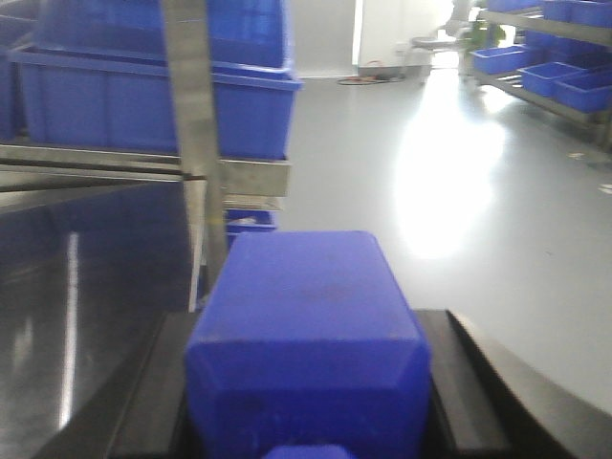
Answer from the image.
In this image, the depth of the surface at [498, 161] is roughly 275.5 cm.
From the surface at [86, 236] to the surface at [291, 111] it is 40.4 cm.
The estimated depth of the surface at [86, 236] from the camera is 63.8 cm.
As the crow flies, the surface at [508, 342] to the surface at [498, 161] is 154.9 cm.
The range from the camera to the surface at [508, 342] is 146.3 cm.
